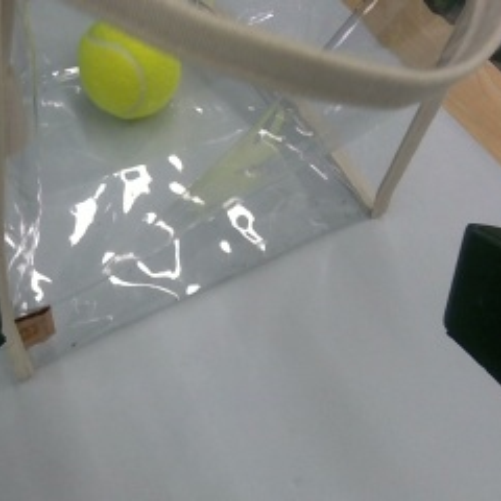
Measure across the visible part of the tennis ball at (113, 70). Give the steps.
True span ≈ 6.6 cm
Edges: (79, 53), (170, 99)
Apparent span = sqrt((170 - 79)^2 + (99 - 53)^2) = 102 px
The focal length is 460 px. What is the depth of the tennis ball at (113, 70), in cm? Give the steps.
Distance = focal length * true span / apparent span = 460 * 6.6 / 102 = 29.8 cm
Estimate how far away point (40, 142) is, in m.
0.314
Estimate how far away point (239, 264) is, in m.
0.283
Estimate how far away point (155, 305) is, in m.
0.268
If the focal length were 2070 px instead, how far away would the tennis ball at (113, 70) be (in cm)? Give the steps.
Distance = focal length * true span / apparent span = 2070 * 6.6 / 102 = 133.9 cm
